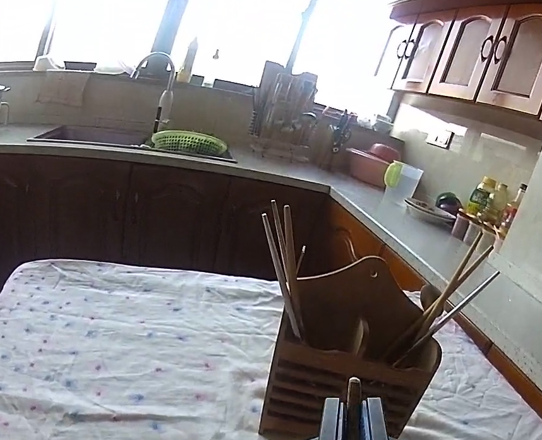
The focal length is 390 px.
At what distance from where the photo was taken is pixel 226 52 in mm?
2070

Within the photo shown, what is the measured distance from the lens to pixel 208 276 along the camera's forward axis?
682 mm

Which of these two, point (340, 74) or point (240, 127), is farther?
point (340, 74)

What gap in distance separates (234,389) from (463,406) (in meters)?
0.327

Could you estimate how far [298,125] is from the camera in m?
1.890

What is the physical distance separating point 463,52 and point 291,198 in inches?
36.28

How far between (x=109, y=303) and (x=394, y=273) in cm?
74.3

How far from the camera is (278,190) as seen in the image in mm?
1506

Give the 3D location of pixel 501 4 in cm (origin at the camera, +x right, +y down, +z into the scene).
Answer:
(78.0, -88.3, 113.0)

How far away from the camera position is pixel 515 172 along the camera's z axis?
1338mm

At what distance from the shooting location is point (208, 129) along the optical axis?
1960 mm

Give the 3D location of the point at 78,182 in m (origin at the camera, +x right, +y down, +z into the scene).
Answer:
(-0.722, -0.176, 1.337)

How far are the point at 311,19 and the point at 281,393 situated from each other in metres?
2.222

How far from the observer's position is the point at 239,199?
1493mm

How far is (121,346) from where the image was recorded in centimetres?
45.6

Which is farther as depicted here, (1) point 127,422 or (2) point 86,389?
(2) point 86,389

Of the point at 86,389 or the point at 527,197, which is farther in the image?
the point at 527,197

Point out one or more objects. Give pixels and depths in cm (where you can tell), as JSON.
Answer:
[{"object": "slatted wooden holder", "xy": [341, 378]}, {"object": "cloth-covered desk", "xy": [95, 384], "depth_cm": 38.2}]
